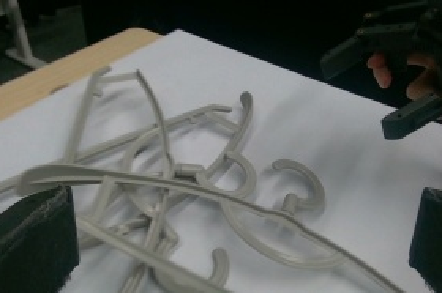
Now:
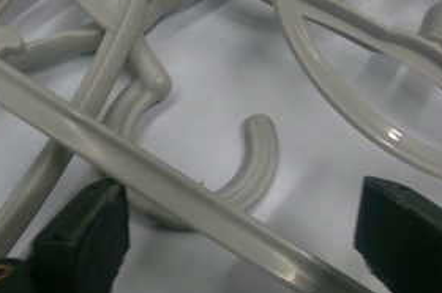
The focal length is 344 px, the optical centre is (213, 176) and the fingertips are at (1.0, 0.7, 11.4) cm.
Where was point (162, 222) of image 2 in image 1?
out of view
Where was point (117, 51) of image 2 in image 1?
[159, 229]
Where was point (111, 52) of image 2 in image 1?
[156, 230]
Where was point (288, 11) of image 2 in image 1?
[224, 205]
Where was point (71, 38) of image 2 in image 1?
[134, 222]
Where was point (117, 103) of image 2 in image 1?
[157, 248]
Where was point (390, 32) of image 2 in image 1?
[266, 210]
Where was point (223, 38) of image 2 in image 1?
[198, 214]
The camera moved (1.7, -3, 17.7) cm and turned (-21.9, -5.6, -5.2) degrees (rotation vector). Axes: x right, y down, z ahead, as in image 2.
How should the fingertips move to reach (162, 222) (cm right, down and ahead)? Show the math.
Match in image 1: out of view, so can't triangulate
Depth: about 11.9 cm
Right of the camera = (x - centre x) * depth / focal length = (162 - 213) * 11.9 / 344 = -1.8 cm
Down from the camera = (y - centre y) * depth / focal length = (222 - 176) * 11.9 / 344 = 1.6 cm
From the fingertips = (right, down, depth) - fingertips = (-1.8, 1.6, 11.9) - (1.0, 0.7, 11.4) = (-2.8, 0.9, 0.5) cm
Between the fingers? maybe
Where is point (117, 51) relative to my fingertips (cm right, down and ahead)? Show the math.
Match in image 1: (159, 229)
Lens distortion: small
Corrected for the turn = (159, 229) rotated by (21.9, 5.6, 5.2) degrees = (194, 92)
Shift in x = 194 - 117 = 77 px
Pixels from centre = 194 - 213 = -19 px
Depth = (focal length * move right - pixels from centre * move ahead) / shift = (344 * 1.7 - (-19) * 17.7) / 77 = (584.8 - (-336.3)) / 77 = 921.1 / 77 = 12.0 cm
Right of the camera = (x - centre x) * depth / focal length = (117 - 213) * 12.0 / 344 = -3.3 cm
Down from the camera = (y - centre y) * depth / focal length = (51 - 176) * 12.0 / 344 = -4.4 cm
From the fingertips = (right, down, depth) - fingertips = (-3.3, -4.4, 12.0) - (1.0, 0.7, 11.4) = (-4.3, -5.1, 0.6) cm
Between the fingers? no
